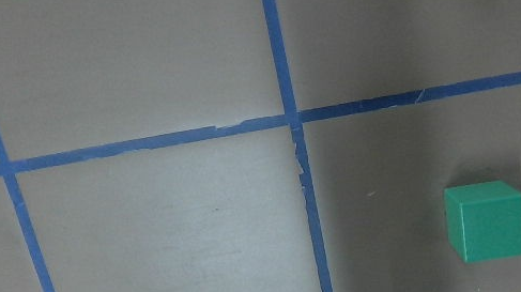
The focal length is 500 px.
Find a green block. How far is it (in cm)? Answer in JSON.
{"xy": [485, 213], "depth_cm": 36.7}
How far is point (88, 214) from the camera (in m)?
0.413
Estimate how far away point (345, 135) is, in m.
0.400
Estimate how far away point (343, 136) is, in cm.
40.1
